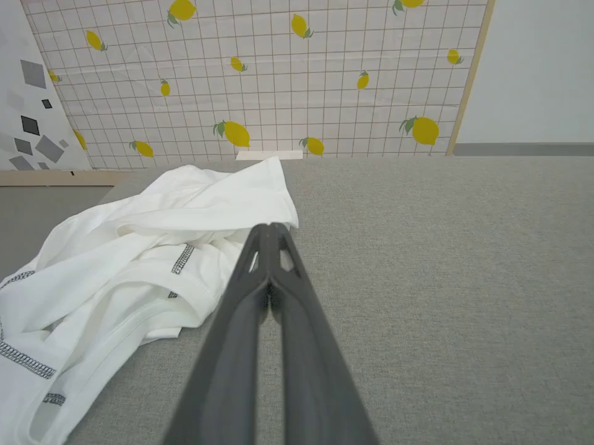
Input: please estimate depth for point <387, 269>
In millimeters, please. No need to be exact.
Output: around 286 millimeters
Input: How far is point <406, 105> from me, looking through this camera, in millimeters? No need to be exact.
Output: around 907 millimeters
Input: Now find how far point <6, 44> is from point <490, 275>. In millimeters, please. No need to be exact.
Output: around 1285 millimeters
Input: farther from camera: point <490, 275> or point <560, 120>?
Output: point <560, 120>
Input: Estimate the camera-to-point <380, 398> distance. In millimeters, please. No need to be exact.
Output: around 208 millimeters
